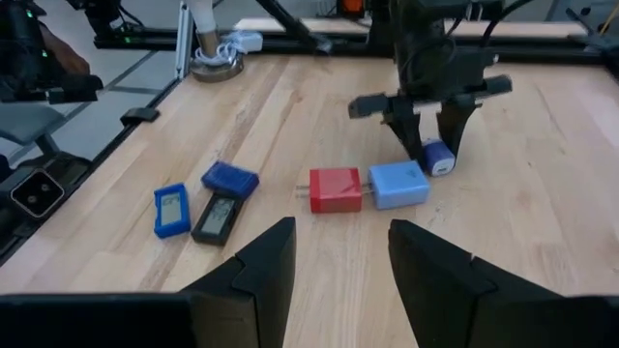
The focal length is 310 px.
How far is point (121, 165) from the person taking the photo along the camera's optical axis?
16.69 inches

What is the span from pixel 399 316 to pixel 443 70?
23.2 centimetres

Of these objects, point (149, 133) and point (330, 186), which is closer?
point (330, 186)

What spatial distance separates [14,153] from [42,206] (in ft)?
6.855

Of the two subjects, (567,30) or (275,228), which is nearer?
(275,228)

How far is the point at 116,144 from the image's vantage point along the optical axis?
458 millimetres

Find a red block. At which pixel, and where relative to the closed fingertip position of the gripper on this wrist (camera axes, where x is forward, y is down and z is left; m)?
(336, 189), offset (0.223, -0.004, -0.015)

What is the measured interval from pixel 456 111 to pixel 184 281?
0.336 metres

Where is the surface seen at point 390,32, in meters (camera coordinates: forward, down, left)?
(0.556, -0.257, -0.140)

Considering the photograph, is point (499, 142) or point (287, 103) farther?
point (287, 103)

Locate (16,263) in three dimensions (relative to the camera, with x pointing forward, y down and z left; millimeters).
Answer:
(326, 92, 310)

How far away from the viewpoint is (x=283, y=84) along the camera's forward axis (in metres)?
0.545

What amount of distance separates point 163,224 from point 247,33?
41.8 centimetres

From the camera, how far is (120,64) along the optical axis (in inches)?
104.73

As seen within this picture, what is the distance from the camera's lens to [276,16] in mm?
575

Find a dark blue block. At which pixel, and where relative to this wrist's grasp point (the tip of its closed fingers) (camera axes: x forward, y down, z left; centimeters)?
(230, 179), offset (26.0, -1.5, 10.6)

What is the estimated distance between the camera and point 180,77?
58.6 cm

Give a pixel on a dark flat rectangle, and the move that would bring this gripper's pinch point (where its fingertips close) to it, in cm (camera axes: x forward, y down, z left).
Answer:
(218, 217), offset (22.6, 2.6, 11.1)

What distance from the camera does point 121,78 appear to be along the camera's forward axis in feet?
8.125

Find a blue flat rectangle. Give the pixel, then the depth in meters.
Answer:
(171, 210), 0.347 meters

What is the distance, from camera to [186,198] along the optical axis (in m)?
0.358
